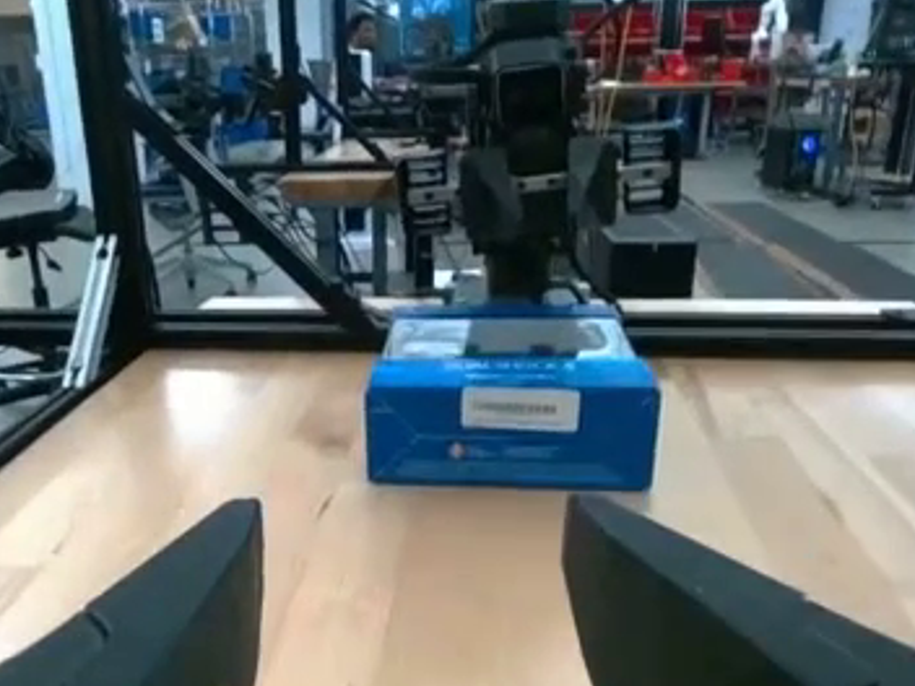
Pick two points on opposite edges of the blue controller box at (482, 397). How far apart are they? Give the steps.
Actual size ≈ 17.0 cm
Opposite edges: (365, 397), (658, 397)
Size in the image = 658 − 365 = 293 px
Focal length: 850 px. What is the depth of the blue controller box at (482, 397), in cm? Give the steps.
Distance from the camera = focal length × actual size / size in the image = 850 × 17.0 / 293 = 49.3 cm
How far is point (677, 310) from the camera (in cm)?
79.3
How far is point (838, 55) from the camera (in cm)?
469.7
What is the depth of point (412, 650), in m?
0.375
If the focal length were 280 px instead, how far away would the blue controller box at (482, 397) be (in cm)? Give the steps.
Distance from the camera = focal length × actual size / size in the image = 280 × 17.0 / 293 = 16.2 cm
